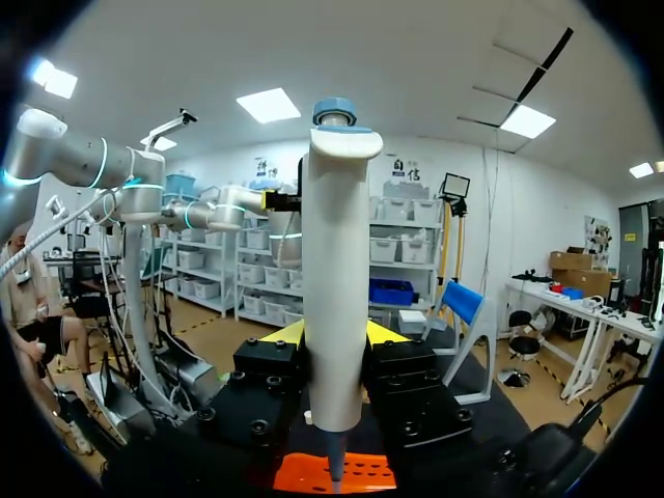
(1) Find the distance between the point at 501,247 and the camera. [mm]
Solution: 2346 millimeters
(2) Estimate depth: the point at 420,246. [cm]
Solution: 202.1 centimeters
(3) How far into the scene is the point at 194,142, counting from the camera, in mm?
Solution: 2918 millimeters
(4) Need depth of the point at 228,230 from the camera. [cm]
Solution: 77.4 centimeters
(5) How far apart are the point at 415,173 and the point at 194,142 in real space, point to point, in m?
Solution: 3.588 meters
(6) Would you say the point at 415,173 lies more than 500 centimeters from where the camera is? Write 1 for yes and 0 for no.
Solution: 0
